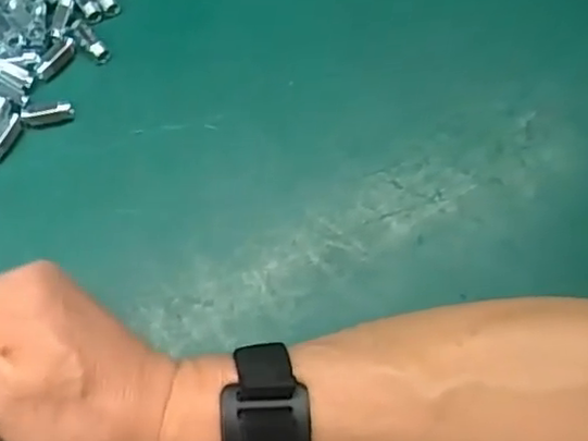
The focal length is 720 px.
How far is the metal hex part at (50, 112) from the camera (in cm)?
40.3
